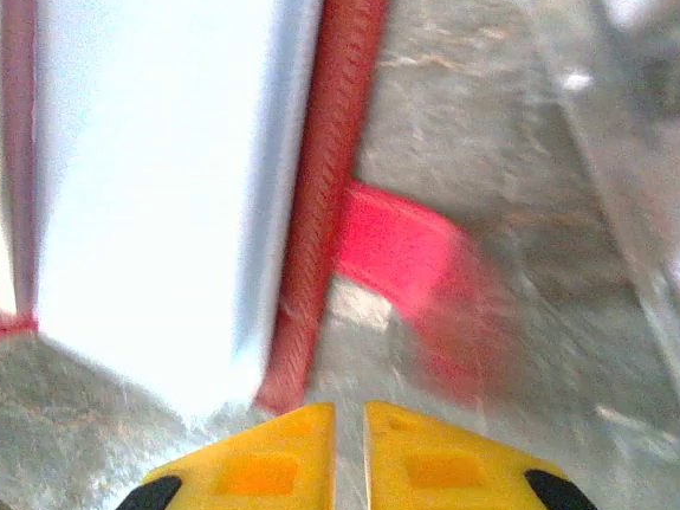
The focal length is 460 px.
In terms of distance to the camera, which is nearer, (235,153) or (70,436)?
(235,153)

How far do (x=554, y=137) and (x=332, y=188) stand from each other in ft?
0.145

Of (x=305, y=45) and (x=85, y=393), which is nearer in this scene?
(x=305, y=45)

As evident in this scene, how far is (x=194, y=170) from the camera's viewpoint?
0.307 feet

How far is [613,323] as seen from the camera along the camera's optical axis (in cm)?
8.4

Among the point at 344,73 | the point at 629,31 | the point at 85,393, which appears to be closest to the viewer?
the point at 629,31

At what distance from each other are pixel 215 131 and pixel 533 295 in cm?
6.9

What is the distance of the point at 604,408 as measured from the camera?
89 millimetres

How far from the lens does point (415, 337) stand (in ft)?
0.336

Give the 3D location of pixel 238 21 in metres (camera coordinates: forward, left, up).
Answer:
(0.083, 0.018, 0.042)

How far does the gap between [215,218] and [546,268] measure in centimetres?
6.6

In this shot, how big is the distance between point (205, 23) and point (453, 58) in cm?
4.7

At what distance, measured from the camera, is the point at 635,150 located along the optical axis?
2.97 inches

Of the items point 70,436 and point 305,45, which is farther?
point 70,436

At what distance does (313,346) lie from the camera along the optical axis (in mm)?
116

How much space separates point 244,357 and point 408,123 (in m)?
0.063

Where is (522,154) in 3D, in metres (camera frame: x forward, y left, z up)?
(0.083, -0.033, 0.018)

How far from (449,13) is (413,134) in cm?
2.2

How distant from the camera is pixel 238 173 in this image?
0.299 ft

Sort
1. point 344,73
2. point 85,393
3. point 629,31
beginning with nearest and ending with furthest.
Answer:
point 629,31
point 344,73
point 85,393

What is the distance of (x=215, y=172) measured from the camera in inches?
3.64

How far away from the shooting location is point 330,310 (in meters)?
0.111

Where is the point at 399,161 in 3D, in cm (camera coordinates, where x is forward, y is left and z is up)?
(9.4, -1.2, 1.9)
